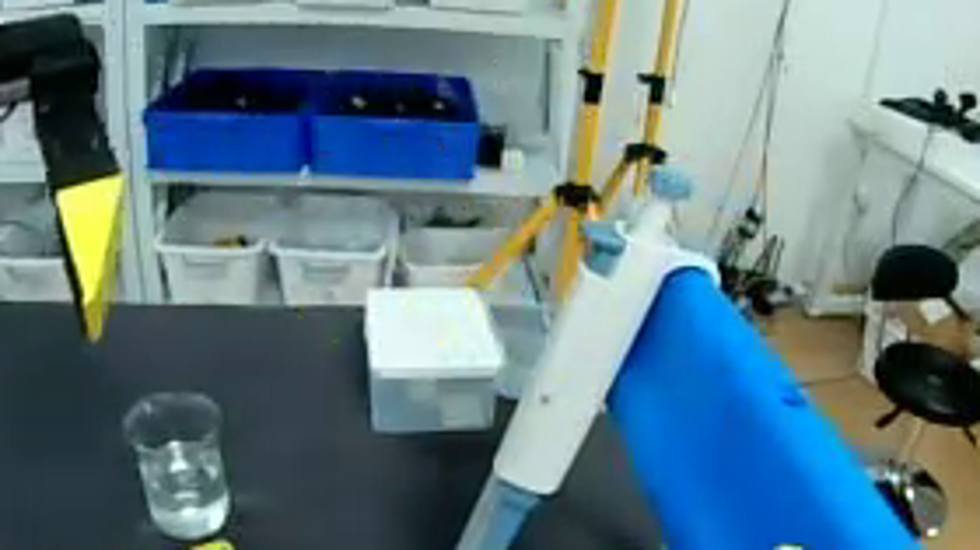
the white box_width (centimeters): 10.8
range to the white box (centimeters): 58.4
the blue pipette distance from viewpoint (centimeters): 20.0
